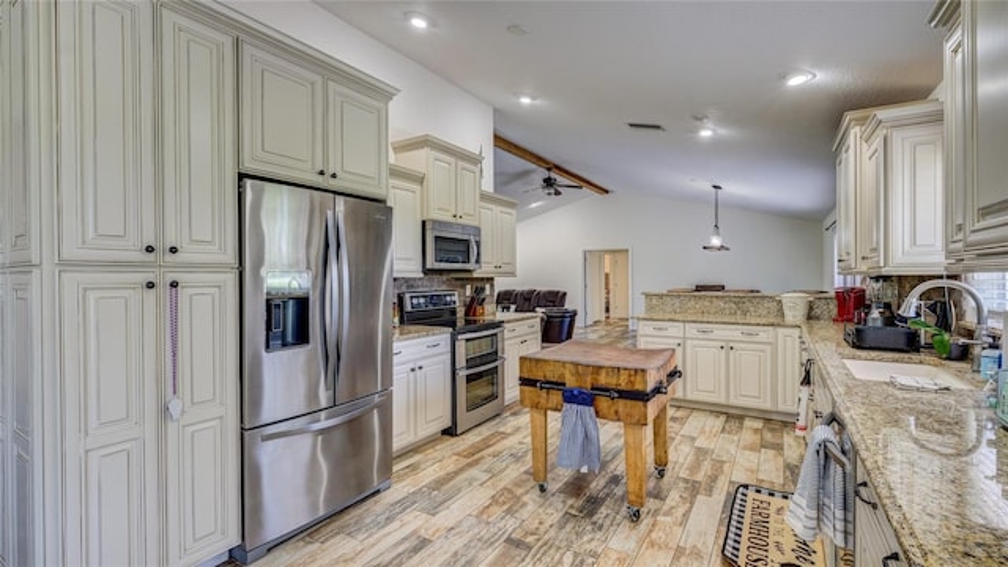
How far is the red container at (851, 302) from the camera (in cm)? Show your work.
Opposite edges: (849, 286), (849, 322)
Real size ≈ 30.1 cm
Apparent size = 322 − 286 = 36 px
Focal length ≈ 470 px
Depth = focal length × real size ÷ apparent size = 470 × 30.1 ÷ 36 = 393.0 cm
